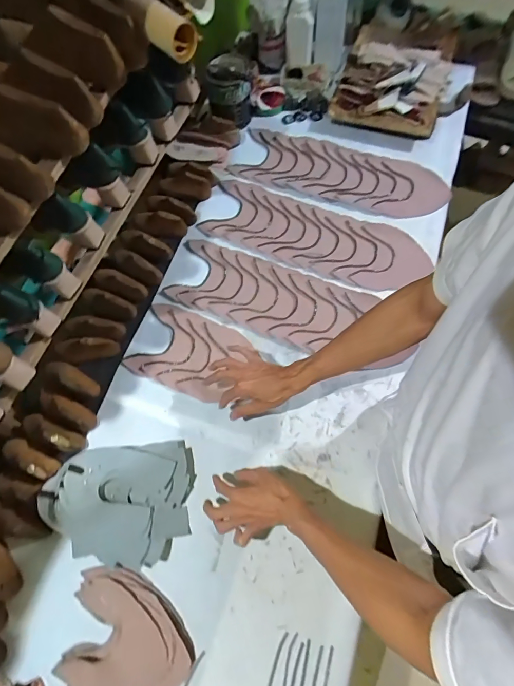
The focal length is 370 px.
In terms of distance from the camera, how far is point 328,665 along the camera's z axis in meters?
0.589

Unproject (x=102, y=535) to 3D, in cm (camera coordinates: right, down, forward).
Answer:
(-26.9, 33.6, 64.4)

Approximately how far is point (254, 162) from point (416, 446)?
2.623 ft

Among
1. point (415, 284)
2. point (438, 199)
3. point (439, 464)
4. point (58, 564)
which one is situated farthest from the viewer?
point (438, 199)

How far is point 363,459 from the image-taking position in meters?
0.695

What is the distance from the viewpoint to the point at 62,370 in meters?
0.745

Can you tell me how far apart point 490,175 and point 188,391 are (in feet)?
4.624

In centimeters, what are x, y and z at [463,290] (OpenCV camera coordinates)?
(20.4, -5.1, 36.5)

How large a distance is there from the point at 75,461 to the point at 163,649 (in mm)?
338

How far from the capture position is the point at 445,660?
0.286 meters

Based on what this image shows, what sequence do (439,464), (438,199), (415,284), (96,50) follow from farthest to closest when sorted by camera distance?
(438,199)
(96,50)
(415,284)
(439,464)

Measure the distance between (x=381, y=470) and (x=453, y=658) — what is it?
0.393 metres

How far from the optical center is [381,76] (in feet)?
3.020

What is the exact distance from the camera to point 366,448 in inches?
27.62

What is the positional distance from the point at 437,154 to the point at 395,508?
0.840m

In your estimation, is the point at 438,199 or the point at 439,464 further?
the point at 438,199

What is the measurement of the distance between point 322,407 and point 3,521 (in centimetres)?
63.2

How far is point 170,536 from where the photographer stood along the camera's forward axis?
656 mm

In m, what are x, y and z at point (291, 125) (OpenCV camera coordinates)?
(0.093, -0.580, 0.985)

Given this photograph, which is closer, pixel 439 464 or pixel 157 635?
pixel 439 464

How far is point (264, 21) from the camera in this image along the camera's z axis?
953 mm

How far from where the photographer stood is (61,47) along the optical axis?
1.855ft

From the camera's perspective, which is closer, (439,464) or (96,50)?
(439,464)
